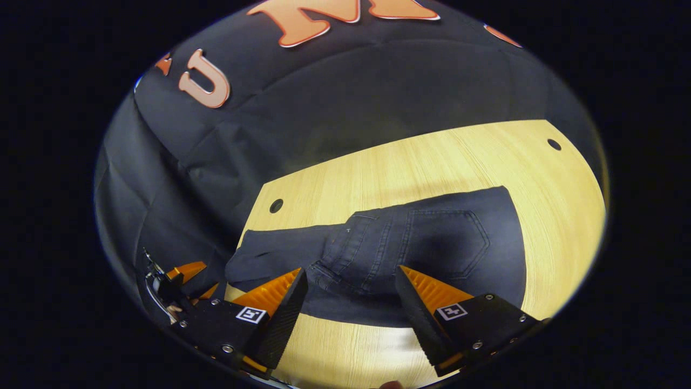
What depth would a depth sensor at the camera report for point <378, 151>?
approximately 468 mm
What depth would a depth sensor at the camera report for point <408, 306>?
approximately 95 mm
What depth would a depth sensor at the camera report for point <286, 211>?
approximately 491 mm
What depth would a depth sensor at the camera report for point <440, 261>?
approximately 167 mm
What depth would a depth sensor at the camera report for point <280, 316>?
approximately 71 mm
